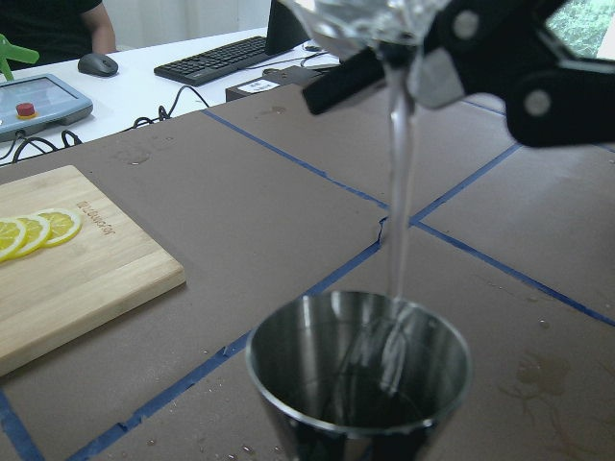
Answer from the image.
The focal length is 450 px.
camera-to-point <173, 227> distance: 46.3 cm
point-to-point distance point <47, 149>–point <173, 227>: 51.8 cm
farther target (point <576, 111>, point <499, 434>): Point <499, 434>
d(point <483, 241>, point <530, 268>): 5.4 cm
lens-to-point <530, 268> distance: 44.4 cm
point <483, 241> camera depth: 47.6 cm
farther item, point <135, 434> vs point <47, 149>: Point <47, 149>
